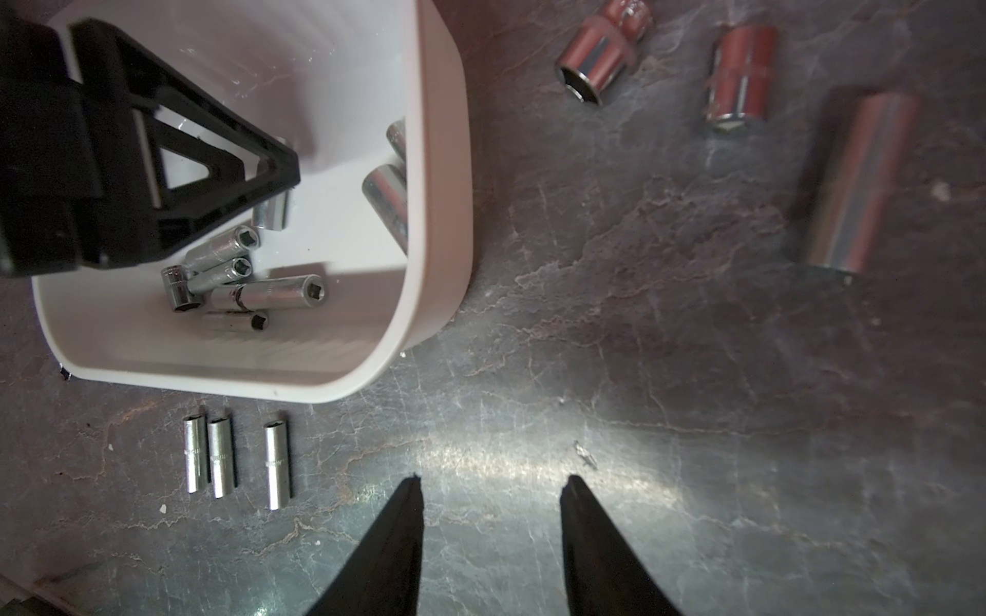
Which side should I shove the short socket at column 231, row 245 from, right or left, so it slides out of the frame across the more distant side edge?
left
If the shiny socket at column 385, row 185 and the short socket at column 231, row 245 exchange spots in this image, where does the shiny socket at column 385, row 185 sit relative to the short socket at column 231, row 245, left or right?
left
If the slim chrome socket at column 275, row 430 must leave the photo by the nearest side, which way does it travel, left or right?
left
Suppose a robot must pull the slim chrome socket at column 275, row 430, not push it, so it lines up with the image centre. Which side of the slim chrome socket at column 275, row 430 should the gripper hold, right or left?
right
